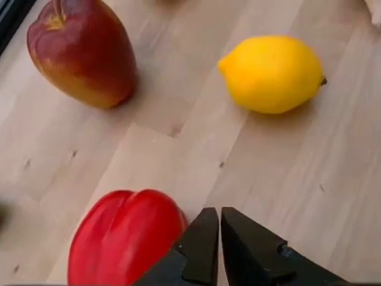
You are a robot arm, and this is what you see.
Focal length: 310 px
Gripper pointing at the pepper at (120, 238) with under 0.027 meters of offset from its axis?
no
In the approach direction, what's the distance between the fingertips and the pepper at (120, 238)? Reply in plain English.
The pepper at (120, 238) lies ahead of the gripper tips, along the gripper axis, by 0.050 meters.
